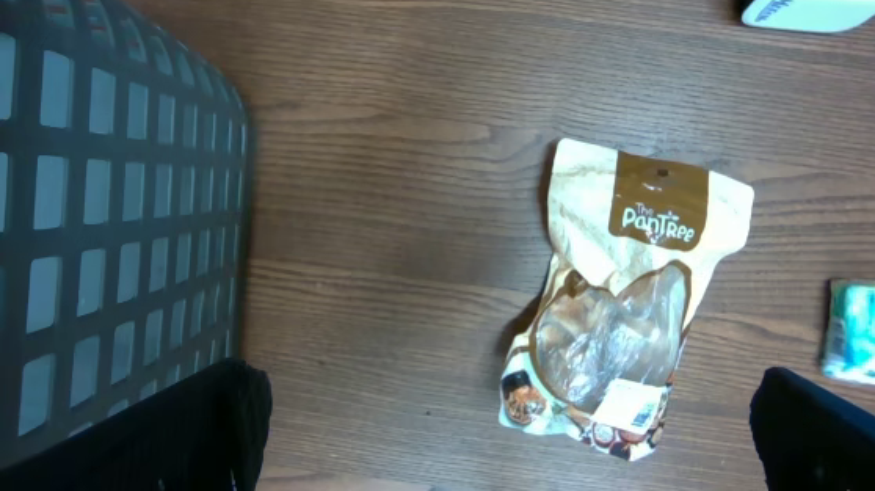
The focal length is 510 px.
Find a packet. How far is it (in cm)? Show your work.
Position in the image: (646, 215)
Edge pixels: (591, 446), (659, 160)
Apparent size = √((659 − 591)² + (446 − 160)²) = 294 px
Actual size ≈ 21.3 cm
Depth = focal length × actual size / apparent size = 510 × 21.3 / 294 = 36.9 cm
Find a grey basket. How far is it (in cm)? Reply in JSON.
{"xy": [127, 178], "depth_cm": 22.7}
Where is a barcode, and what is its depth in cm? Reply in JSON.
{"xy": [643, 418], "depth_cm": 37.3}
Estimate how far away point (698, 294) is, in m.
0.389
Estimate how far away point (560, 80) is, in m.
0.393
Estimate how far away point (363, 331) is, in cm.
39.6
